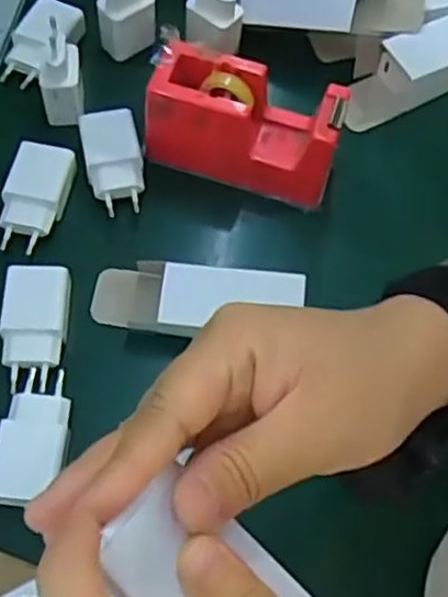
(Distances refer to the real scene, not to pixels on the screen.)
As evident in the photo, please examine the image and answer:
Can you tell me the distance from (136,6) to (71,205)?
0.540ft

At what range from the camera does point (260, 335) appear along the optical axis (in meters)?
0.231

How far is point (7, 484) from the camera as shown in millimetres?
417

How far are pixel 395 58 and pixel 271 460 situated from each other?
42.1 cm

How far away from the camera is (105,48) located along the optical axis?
0.585 m

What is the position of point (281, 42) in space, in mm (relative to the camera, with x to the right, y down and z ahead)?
(45, -201, 580)

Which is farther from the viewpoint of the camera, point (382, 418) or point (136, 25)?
point (136, 25)

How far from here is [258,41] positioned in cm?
58.3

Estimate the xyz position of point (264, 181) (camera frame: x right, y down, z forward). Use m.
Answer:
(0.028, -0.082, 0.525)

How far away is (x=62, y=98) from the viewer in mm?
523

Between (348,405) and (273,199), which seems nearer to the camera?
(348,405)

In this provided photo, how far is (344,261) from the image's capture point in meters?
0.507

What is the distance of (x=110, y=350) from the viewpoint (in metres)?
0.492

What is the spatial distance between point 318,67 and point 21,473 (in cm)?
38.4

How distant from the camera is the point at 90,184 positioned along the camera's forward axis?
0.515 meters

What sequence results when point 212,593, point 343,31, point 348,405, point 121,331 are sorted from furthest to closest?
point 343,31, point 121,331, point 348,405, point 212,593

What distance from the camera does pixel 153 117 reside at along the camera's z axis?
49.7cm

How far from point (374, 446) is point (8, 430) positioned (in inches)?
10.20

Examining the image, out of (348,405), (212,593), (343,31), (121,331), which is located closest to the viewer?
(212,593)

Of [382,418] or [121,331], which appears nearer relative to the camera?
[382,418]

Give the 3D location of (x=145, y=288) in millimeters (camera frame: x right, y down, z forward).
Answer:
(-52, -7, 492)

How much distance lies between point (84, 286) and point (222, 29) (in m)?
0.218

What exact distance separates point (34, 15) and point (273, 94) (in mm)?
199
